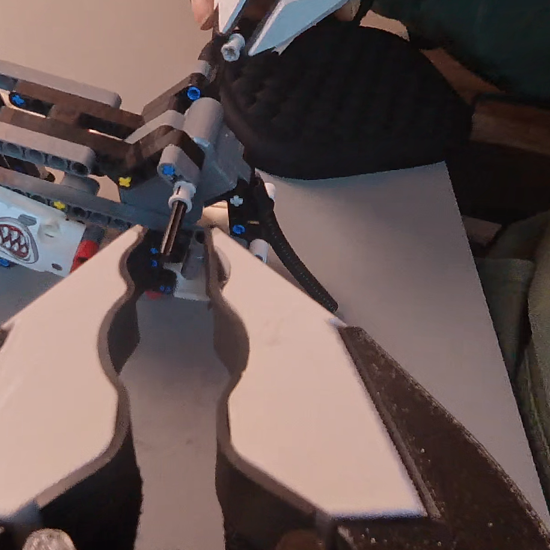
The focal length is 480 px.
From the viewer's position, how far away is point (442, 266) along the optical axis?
11.65 inches

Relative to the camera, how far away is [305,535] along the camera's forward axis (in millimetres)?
63

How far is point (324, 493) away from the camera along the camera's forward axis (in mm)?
68

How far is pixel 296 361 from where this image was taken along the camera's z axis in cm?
9.1

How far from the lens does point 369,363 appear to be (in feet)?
0.303

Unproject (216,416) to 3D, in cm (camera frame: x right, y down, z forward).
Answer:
(-2.6, 6.0, 19.9)

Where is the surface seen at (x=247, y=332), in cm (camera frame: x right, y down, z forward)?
(-0.6, 1.2, 9.7)

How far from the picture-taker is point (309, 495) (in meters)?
0.067

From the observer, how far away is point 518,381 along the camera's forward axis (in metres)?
0.271

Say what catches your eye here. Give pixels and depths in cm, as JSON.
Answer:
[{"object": "lego chassis", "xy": [9, 133], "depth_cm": 15.3}]

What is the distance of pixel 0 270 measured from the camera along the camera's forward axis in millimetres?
198

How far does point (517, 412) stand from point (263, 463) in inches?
8.72
